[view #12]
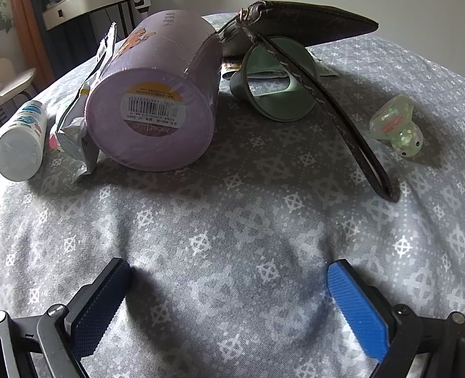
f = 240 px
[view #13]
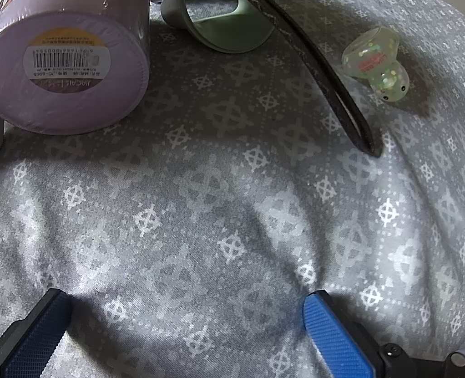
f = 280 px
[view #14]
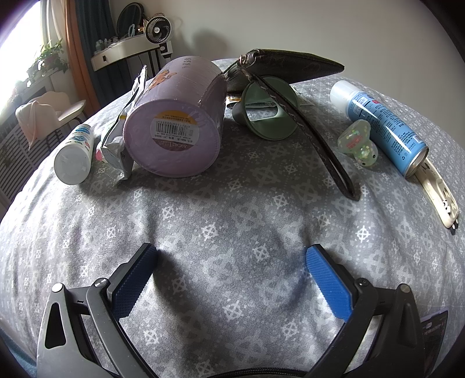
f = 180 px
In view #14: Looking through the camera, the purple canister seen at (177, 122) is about 11.6 centimeters away.
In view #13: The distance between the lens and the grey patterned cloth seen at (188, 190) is 14.0 centimeters.
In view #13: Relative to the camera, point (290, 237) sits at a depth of 13.7 centimeters.
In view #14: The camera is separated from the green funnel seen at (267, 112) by 22.8 centimeters.
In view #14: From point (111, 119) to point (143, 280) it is 33.1 centimeters.
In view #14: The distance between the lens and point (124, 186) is 16.7 centimeters.
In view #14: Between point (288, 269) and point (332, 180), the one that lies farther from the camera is point (332, 180).
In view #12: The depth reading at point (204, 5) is 115.0 centimeters.
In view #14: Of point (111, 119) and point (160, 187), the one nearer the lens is point (160, 187).
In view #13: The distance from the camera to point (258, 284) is 12.7 centimeters.
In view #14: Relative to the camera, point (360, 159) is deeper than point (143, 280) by 6.8 centimeters.
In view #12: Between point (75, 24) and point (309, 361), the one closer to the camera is point (309, 361).
